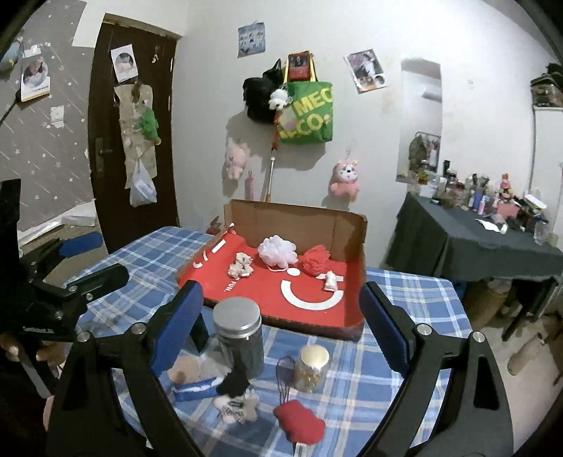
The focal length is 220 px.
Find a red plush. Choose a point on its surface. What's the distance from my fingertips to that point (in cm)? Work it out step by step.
Where the fingertips would meet: at (281, 284), depth ≈ 12.9 cm
Red plush: at (313, 262), depth ≈ 48.6 cm
Forward = object depth − fingertip depth = 48.6 − 12.9 = 35.7 cm
Right of the fingertips ≈ 7.6 cm
Down from the fingertips ≈ 5.1 cm
Total distance = √(forward² + right² + down²) = √(35.7² + 7.6² + 5.1²) = 36.9 cm
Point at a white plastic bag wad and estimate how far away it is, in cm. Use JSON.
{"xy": [143, 192], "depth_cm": 125.7}
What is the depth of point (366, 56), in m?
0.977
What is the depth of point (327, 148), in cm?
129.7
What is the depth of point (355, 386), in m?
0.236
